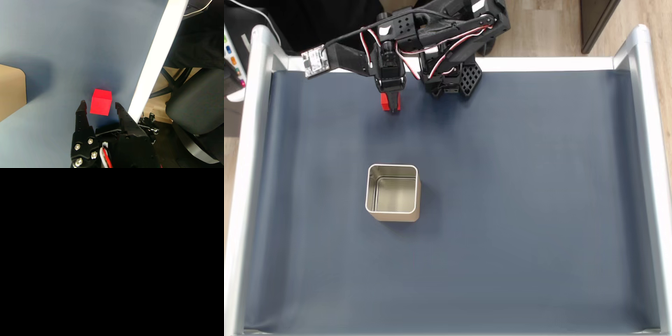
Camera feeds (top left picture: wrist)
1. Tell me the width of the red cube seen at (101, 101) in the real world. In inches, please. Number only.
1.3
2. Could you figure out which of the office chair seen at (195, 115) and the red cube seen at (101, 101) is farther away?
office chair
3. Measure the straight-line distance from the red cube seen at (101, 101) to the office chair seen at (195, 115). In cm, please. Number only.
49.2
